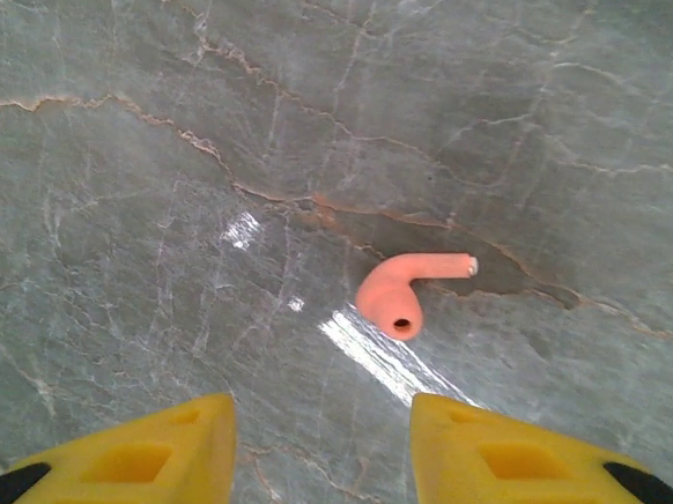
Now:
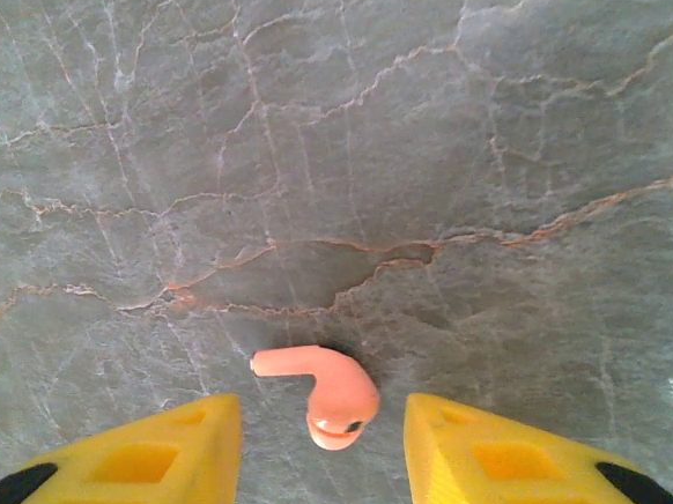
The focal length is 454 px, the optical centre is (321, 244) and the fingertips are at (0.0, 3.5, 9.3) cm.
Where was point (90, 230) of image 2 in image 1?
[260, 102]
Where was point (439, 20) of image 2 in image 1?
out of view
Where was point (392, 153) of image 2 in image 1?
[604, 223]
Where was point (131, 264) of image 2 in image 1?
[285, 156]
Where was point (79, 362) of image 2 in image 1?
[141, 203]
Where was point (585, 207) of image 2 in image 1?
out of view
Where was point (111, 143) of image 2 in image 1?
[352, 47]
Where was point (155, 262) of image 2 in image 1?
[315, 171]
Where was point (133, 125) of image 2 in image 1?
[391, 49]
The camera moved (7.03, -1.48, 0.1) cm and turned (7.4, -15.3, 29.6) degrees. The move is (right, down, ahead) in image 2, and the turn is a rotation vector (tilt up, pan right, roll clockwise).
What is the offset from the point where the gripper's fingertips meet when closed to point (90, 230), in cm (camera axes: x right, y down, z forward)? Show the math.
In image 1: (260, 102)
Lens distortion: small
Without the rotation = (260, 102) rotated by (-7.4, 15.3, -29.6) degrees = (332, 180)
Disparity in x = 332 − 90 = 242 px
Pixels from centre = 332 − 321 = 11 px
Depth = (focal length × move right − pixels from centre × move ahead) / disparity = (454 × 7.03 − 11 × 0.1) / 242 = (3191.62 − 1.1) / 242 = 3190.52 / 242 = 13.2 cm
Right of the camera = (x − centre x) × depth / focal length = (90 − 321) × 13.2 / 454 = -6.7 cm
Down from the camera = (y − centre y) × depth / focal length = (230 − 244) × 13.2 / 454 = -0.4 cm
From the fingertips = (right, down, depth) − fingertips = (-6.7, -0.4, 13.2) − (0.0, 3.5, 9.3) = (-6.7, -3.9, 3.9) cm
Between the fingers? no
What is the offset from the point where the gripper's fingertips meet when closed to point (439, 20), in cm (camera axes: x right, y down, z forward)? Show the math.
In image 1: out of view, so can't triangulate
Depth by eye ≈ 7.6 cm
Right of the camera = (x − centre x) × depth / focal length = (439 − 321) × 7.6 / 454 = 2.0 cm
Down from the camera = (y − centre y) × depth / focal length = (20 − 244) × 7.6 / 454 = -3.7 cm
From the fingertips = (right, down, depth) − fingertips = (2.0, -3.7, 7.6) − (0.0, 3.5, 9.3) = (2.0, -7.2, -1.7) cm
Between the fingers? no
